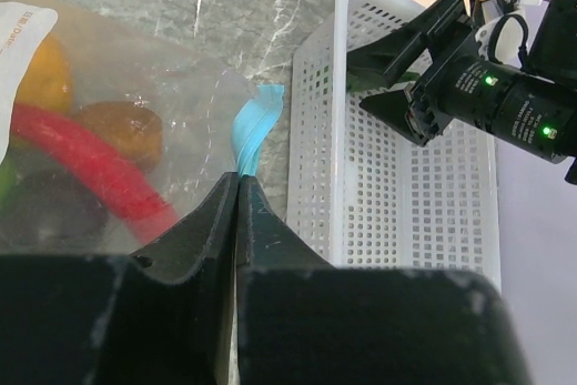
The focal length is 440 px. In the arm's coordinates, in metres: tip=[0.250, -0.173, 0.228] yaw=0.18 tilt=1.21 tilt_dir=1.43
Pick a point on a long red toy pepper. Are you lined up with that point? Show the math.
Long red toy pepper: pixel (98, 165)
Spot straight below the gripper: (77, 201)
Gap right in the picture ~ 0.004 m
Gap up in the picture ~ 0.023 m
Picture right, in the arm's axes = (cos(yaw), sin(yaw)) = (cos(0.18), sin(0.18)) = (0.984, 0.179)
Picture up, in the arm's axes = (-sin(yaw), cos(yaw)) = (-0.179, 0.984)
Move = gap right * picture right + gap up * picture up = 0.004 * (0.984, 0.179) + 0.023 * (-0.179, 0.984) = (0.000, 0.023) m
Goal = tip + move = (0.250, -0.173) + (0.000, 0.023) = (0.250, -0.150) m
Distance to move = sqrt(0.000**2 + 0.023**2) = 0.023 m
Lined up (within 0.02 m)? 0.023 >= 0.02, so no
